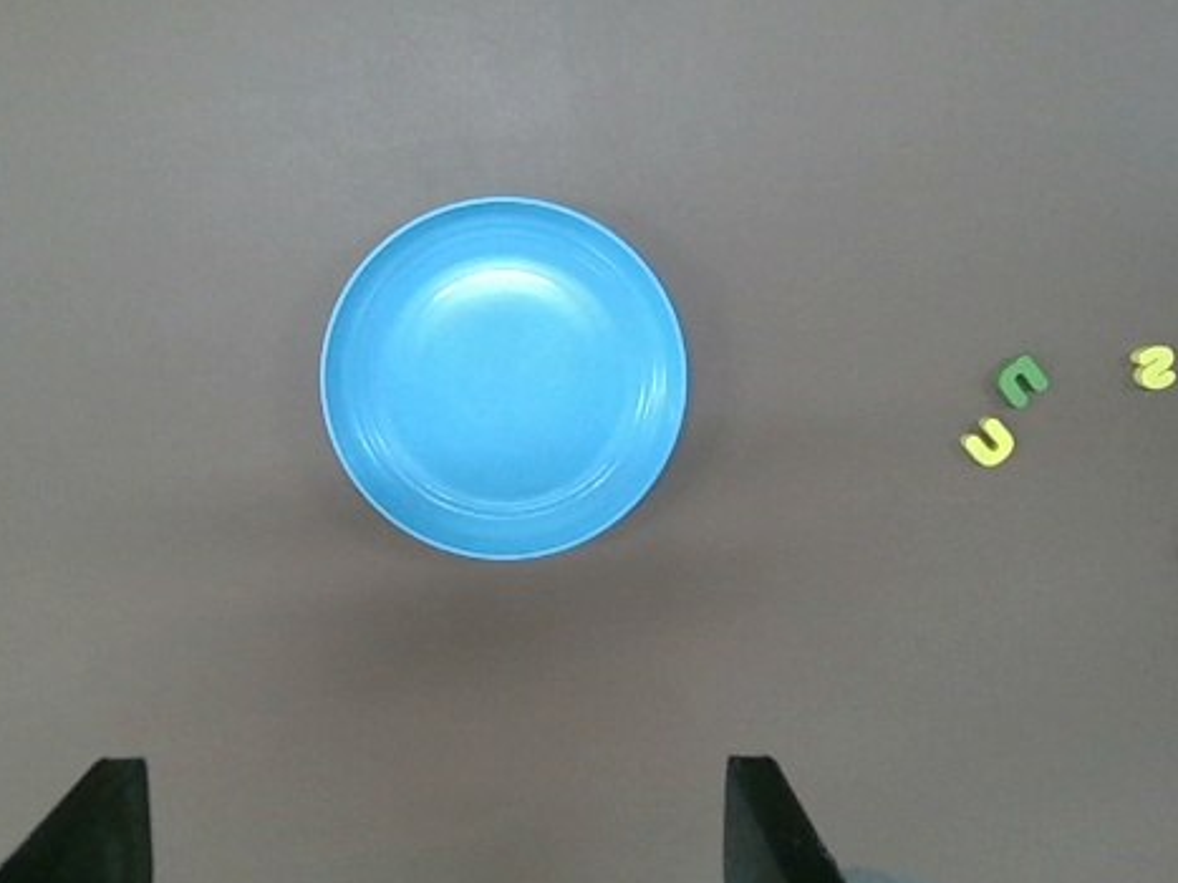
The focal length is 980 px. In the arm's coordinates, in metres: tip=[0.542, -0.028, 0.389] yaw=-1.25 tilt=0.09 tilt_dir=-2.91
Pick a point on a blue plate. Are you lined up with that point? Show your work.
Blue plate: at (500, 377)
Going straight down, the gripper lands at: (489, 396)
Offset right in the image ≈ 0.007 m
Offset up in the image ≈ 0.010 m
Image right, in the arm's axes = (cos(yaw), sin(yaw)) = (cos(-1.25), sin(-1.25)) = (0.315, -0.949)
Image up, in the arm's axes = (-sin(yaw), cos(yaw)) = (0.949, 0.315)
Move = offset right × image right + offset up × image up = 0.007 × (0.315, -0.949) + 0.010 × (0.949, 0.315) = (0.012, -0.003) m
New position = tip + move = (0.542, -0.028) + (0.012, -0.003) = (0.554, -0.031) m
Distance to move = √(0.012² + (-0.003)²) = 0.012 m
Lined up (within 0.02 m)? 0.012 < 0.02, so yes
